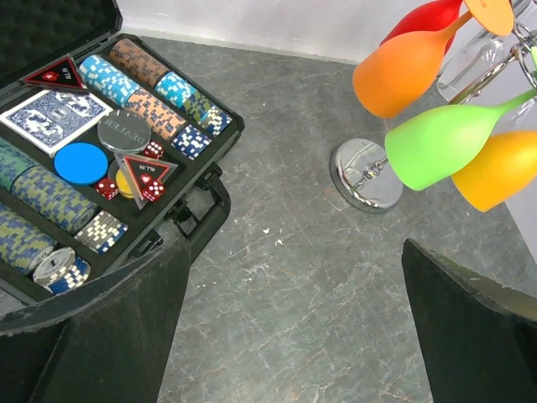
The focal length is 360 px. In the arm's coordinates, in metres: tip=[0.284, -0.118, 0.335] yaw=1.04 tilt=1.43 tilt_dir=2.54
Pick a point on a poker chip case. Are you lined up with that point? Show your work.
Poker chip case: pixel (6, 38)
Going straight down, the gripper lands at: (179, 352)
Error right in the picture ≈ -0.240 m
Error up in the picture ≈ 0.289 m
Picture right, in the arm's axes = (cos(yaw), sin(yaw)) = (cos(1.04), sin(1.04)) = (0.506, 0.862)
Picture up, in the arm's axes = (-sin(yaw), cos(yaw)) = (-0.862, 0.506)
Move = error right * picture right + error up * picture up = -0.240 * (0.506, 0.862) + 0.289 * (-0.862, 0.506) = (-0.371, -0.061) m
New position = tip + move = (0.284, -0.118) + (-0.371, -0.061) = (-0.087, -0.179) m
Length of the move = sqrt((-0.371)^2 + (-0.061)^2) = 0.376 m
Lined up (within 0.02 m)? 0.376 >= 0.02, so no
